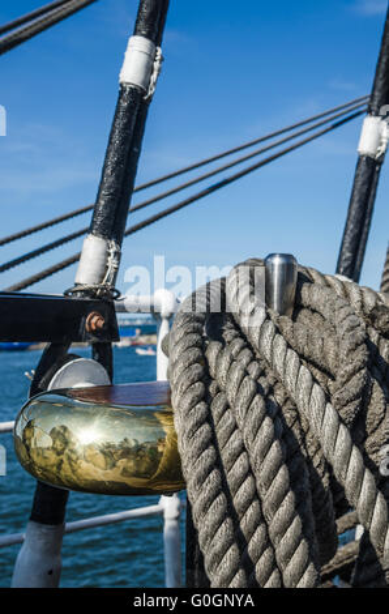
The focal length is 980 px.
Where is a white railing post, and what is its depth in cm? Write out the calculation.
Position in the image: (171, 541)
Endpoints: (171, 497), (172, 587)
Size in the image = sqrt((172 - 171)^2 + (587 - 497)^2) = 90 px
Real size: about 18.5 cm
Distance = focal length * real size / size in the image = 980 * 18.5 / 90 = 201.4 cm
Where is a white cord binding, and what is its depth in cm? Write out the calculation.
Position in the image: (141, 64)
Endpoints: (140, 37), (146, 98)
Size in the image = sqrt((146 - 140)^2 + (98 - 37)^2) = 61 px
Real size: about 10.7 cm
Distance = focal length * real size / size in the image = 980 * 10.7 / 61 = 171.9 cm
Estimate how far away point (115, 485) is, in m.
1.146
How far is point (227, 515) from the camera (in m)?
1.079
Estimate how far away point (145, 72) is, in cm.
169.1
